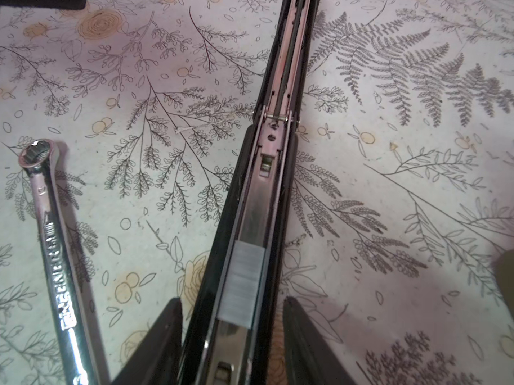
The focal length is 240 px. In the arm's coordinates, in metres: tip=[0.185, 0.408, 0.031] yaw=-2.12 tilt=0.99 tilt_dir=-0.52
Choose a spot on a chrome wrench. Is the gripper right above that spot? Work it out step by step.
Chrome wrench: at (52, 234)
Spot straight below the gripper: (230, 312)
Error right in the image ≈ -0.091 m
Error up in the image ≈ 0.034 m
Image right, in the arm's axes = (cos(yaw), sin(yaw)) = (cos(-2.12), sin(-2.12)) = (-0.522, -0.853)
Image up, in the arm's axes = (-sin(yaw), cos(yaw)) = (0.853, -0.522)
Move = error right * image right + error up * image up = -0.091 * (-0.522, -0.853) + 0.034 * (0.853, -0.522) = (0.077, 0.060) m
Goal = tip + move = (0.185, 0.408) + (0.077, 0.060) = (0.262, 0.468) m
Distance to move = sqrt(0.077^2 + 0.060^2) = 0.098 m
Lined up (within 0.02 m)? 0.098 >= 0.02, so no
